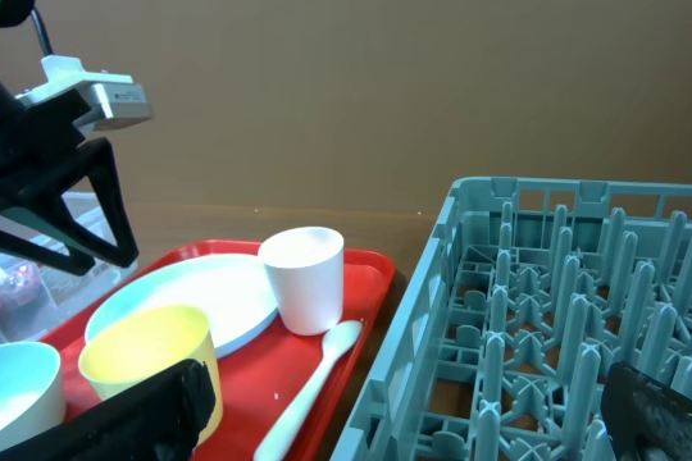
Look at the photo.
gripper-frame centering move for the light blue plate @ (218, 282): Left: 21.3 cm; down: 17.9 cm
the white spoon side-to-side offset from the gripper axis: Left: 5.8 cm
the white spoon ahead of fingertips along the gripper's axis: 22.4 cm
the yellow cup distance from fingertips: 26.7 cm
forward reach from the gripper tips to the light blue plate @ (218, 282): 33.1 cm
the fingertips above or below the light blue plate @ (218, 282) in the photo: Below
